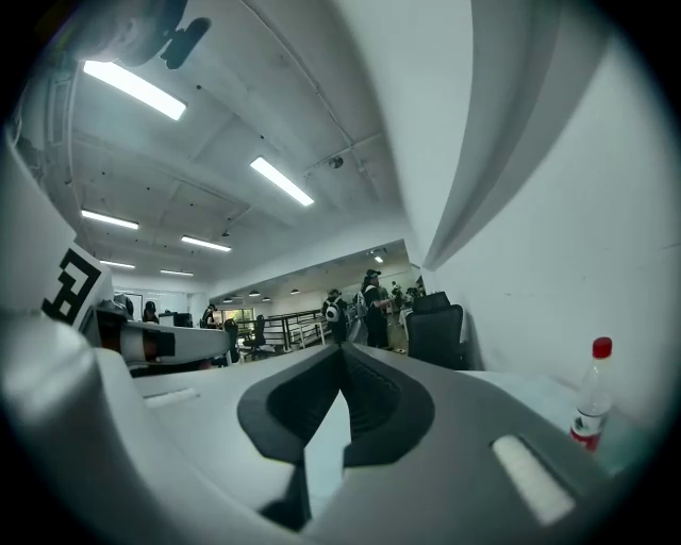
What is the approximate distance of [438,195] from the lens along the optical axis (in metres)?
0.752

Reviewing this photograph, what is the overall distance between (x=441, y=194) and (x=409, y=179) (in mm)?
892

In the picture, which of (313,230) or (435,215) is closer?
(435,215)

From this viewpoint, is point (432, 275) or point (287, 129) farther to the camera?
point (432, 275)

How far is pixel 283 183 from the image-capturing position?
6.831 ft

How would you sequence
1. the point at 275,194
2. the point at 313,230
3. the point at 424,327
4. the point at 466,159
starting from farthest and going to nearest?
the point at 313,230, the point at 275,194, the point at 424,327, the point at 466,159

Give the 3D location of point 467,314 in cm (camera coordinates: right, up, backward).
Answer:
(112.6, -41.4, -118.4)

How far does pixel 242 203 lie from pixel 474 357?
4398 millimetres

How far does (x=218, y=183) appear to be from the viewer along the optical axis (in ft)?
7.513

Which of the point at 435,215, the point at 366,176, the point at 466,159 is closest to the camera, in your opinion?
the point at 466,159

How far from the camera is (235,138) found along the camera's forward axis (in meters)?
1.613

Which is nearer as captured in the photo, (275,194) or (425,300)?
(425,300)

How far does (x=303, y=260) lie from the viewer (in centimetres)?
411.4

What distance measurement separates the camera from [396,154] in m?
1.575

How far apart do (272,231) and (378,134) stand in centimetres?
393.8

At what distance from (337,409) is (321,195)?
3306 millimetres

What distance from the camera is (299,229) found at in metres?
4.244

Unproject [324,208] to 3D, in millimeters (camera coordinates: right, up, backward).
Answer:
(-395, 1389, -3575)

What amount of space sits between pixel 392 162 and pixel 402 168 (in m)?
0.951

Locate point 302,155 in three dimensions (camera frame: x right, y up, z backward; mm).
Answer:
(-557, 1629, -2025)

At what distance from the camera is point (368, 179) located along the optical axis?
2710 millimetres

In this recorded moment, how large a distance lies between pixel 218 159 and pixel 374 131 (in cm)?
232.5

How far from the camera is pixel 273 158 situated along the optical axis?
208.3 cm
